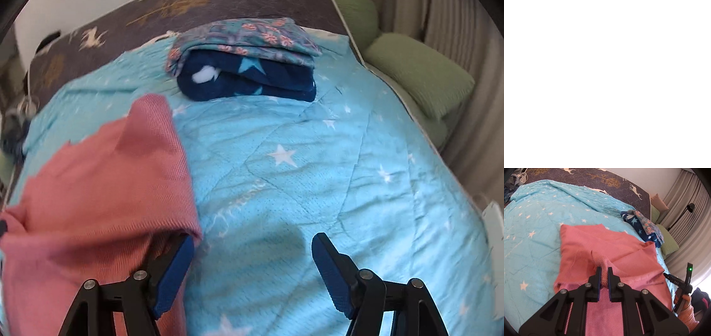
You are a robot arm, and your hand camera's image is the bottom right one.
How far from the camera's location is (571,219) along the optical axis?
23.9cm

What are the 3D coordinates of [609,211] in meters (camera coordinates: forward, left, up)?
(0.588, -0.046, 0.319)

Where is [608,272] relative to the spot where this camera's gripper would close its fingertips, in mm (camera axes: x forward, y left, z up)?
(-29, -6, 6)

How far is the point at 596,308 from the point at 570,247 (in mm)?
125

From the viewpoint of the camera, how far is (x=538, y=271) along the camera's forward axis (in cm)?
10.8

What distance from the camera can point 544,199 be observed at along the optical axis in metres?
0.330

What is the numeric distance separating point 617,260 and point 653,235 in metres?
0.299

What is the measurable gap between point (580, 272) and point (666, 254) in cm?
105.6

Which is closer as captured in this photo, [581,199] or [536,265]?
[536,265]

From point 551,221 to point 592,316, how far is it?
27.1 cm

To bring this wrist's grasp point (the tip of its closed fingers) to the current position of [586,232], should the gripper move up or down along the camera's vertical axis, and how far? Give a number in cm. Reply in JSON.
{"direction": "up", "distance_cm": 8.4}

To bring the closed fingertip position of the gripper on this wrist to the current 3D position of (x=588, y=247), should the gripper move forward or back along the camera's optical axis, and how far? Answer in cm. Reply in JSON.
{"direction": "forward", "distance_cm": 4.2}

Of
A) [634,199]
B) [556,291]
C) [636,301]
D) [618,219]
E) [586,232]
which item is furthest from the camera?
[634,199]

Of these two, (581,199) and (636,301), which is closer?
(636,301)

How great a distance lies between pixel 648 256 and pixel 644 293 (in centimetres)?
23.8

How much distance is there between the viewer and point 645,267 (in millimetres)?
214

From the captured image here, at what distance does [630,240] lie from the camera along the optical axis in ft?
0.908

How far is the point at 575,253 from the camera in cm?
14.6

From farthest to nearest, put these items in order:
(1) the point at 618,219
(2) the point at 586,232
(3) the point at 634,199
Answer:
(3) the point at 634,199, (1) the point at 618,219, (2) the point at 586,232

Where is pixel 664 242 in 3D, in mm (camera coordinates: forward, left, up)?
(804, -780, 108)

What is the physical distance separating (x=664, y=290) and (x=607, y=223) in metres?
0.348

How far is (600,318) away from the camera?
97 mm

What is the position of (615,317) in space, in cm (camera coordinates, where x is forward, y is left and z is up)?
(10.4, -2.1, -12.1)

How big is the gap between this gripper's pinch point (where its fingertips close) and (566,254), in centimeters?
7.9

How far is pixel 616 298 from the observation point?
0.065 meters

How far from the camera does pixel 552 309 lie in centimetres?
4.3
